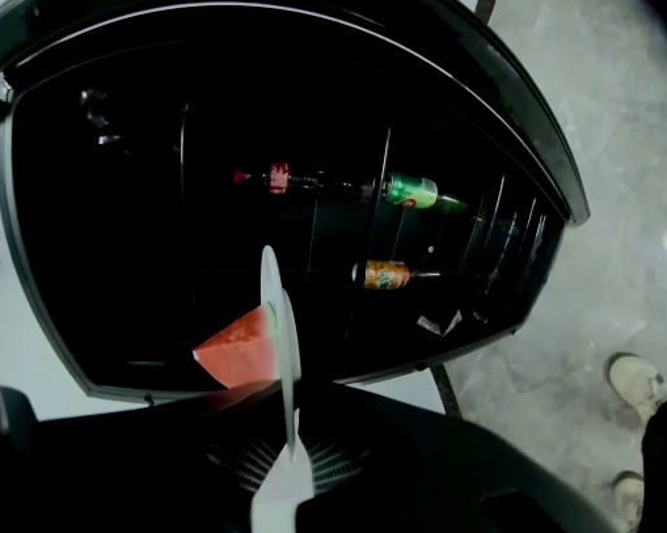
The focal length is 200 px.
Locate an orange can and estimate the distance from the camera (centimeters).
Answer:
(379, 274), 40.5 centimeters

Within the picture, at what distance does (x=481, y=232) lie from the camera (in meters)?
0.484

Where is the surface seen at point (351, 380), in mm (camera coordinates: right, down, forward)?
(29, 154, 247)

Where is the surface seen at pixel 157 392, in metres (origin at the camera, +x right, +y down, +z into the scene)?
(-0.199, 0.145, 0.147)

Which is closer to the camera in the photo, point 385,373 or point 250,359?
point 250,359

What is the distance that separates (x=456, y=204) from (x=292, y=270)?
39.8cm

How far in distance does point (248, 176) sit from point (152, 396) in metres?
0.349

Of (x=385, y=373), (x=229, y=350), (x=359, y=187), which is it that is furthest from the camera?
(x=359, y=187)

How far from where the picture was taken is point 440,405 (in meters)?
0.662

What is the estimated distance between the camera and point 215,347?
11.3cm

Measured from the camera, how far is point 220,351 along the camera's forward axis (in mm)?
114

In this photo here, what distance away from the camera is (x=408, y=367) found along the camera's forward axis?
290mm

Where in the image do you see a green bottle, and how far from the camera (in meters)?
(414, 193), 0.346 meters

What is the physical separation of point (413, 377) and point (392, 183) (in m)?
0.733

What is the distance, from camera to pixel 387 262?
0.425 meters

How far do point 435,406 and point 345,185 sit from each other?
0.853 metres

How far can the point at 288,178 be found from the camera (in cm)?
31.6

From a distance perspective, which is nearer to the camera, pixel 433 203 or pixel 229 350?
pixel 229 350

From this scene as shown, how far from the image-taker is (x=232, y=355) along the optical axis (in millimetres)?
115
